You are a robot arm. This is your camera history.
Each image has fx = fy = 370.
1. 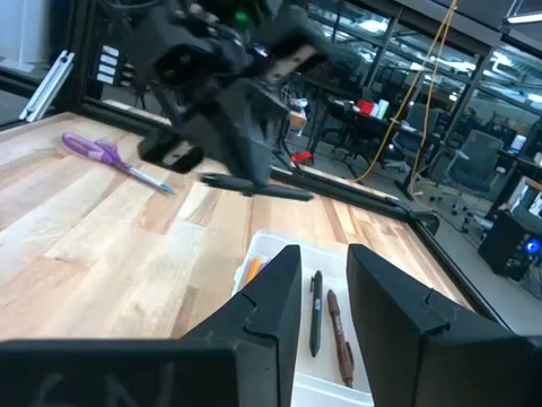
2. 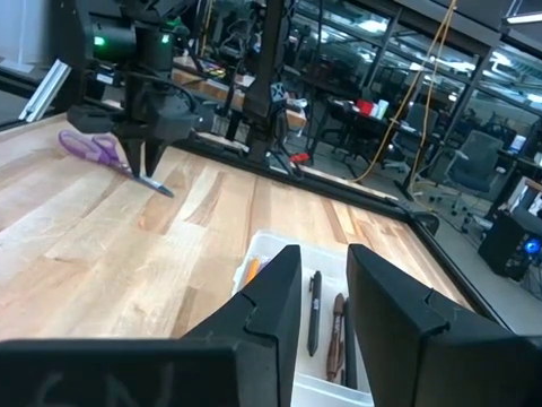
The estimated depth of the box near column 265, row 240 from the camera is 46.1 cm.
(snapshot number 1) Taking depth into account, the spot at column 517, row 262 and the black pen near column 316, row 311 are 336.1 cm apart.
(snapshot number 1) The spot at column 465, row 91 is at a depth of 418.1 cm.
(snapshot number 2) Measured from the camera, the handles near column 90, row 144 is 59.3 cm away.
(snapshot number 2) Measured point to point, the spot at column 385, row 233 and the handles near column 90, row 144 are 53.5 cm apart.
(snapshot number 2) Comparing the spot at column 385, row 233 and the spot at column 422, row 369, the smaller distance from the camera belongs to the spot at column 422, row 369.
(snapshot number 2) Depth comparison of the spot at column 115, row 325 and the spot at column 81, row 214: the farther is the spot at column 81, row 214.
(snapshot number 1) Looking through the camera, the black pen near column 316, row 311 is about 39.6 cm away.
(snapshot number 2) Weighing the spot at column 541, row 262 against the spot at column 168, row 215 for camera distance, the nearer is the spot at column 168, row 215.
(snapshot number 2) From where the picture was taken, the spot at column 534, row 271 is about 308.5 cm away.
